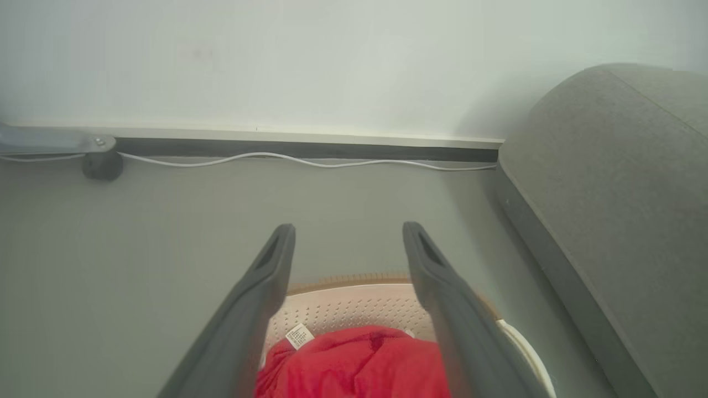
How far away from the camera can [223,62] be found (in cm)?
43.8

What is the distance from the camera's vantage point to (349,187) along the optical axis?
593 mm

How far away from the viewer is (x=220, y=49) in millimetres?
422

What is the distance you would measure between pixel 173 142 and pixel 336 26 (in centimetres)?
38.4

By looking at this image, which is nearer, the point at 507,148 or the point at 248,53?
the point at 248,53

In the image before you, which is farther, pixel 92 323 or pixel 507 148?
pixel 507 148

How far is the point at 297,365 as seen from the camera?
301 millimetres

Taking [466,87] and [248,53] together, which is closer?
[248,53]

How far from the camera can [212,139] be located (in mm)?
546

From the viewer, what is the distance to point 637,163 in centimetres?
33.4

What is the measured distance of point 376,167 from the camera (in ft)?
2.142

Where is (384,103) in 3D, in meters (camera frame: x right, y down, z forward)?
(0.062, -0.221, 0.560)

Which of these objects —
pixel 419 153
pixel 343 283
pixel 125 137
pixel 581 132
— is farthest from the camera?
pixel 419 153

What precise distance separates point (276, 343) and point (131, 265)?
270mm

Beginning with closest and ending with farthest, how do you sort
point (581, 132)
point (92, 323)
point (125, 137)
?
1. point (92, 323)
2. point (581, 132)
3. point (125, 137)

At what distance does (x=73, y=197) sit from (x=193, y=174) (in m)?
0.201

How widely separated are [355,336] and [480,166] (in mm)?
586

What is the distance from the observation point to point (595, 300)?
1.248ft

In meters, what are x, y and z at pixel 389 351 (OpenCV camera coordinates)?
(0.043, 0.176, 0.333)

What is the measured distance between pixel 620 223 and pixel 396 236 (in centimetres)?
33.6

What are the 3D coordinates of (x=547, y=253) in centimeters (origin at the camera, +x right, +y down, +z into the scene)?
(34.3, 7.8, 47.3)

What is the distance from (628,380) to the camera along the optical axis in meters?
0.348

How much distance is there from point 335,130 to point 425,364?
46.9 cm
